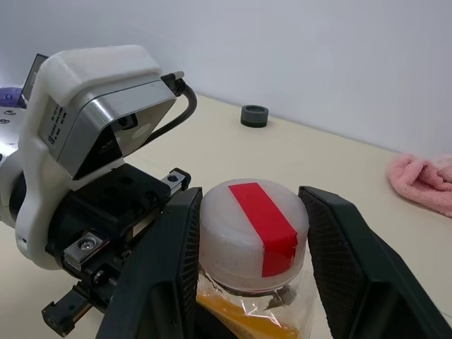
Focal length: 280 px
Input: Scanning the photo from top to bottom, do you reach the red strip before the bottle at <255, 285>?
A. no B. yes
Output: B.
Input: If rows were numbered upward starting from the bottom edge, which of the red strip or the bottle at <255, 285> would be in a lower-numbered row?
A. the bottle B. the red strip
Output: A.
